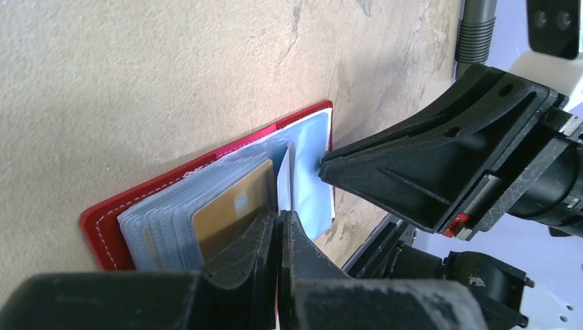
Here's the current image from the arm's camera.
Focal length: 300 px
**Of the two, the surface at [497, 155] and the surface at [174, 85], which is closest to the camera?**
The surface at [174, 85].

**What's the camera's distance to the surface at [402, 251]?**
0.410 meters.

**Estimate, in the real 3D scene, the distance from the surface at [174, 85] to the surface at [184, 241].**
0.061 meters.

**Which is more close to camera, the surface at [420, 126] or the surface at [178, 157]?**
The surface at [178, 157].

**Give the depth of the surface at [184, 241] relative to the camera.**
0.113 meters.

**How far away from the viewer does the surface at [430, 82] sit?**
0.407 meters.

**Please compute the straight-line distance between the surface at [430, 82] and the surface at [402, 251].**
0.237 meters.

